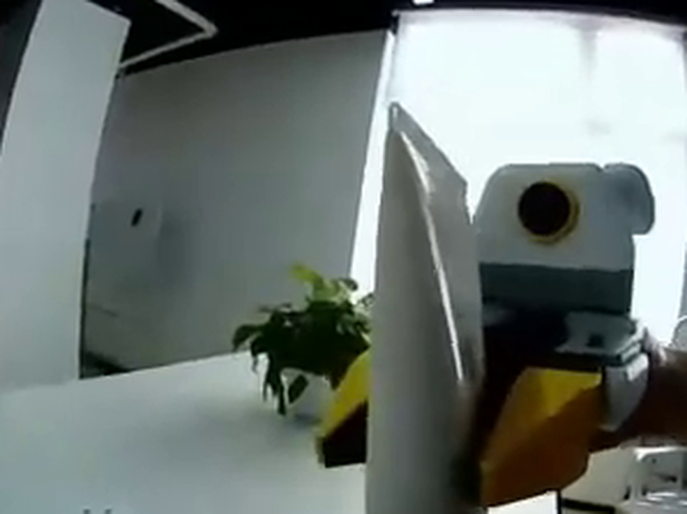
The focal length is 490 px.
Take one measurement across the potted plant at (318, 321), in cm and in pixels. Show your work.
Real size: about 33.0 cm
Endpoints: (262, 382), (353, 284)
Size in pixels = sqrt((353 - 262)^2 + (382 - 284)^2) = 134 px
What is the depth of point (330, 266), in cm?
272.5
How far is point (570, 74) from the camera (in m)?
2.332
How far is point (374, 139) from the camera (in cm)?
265.7
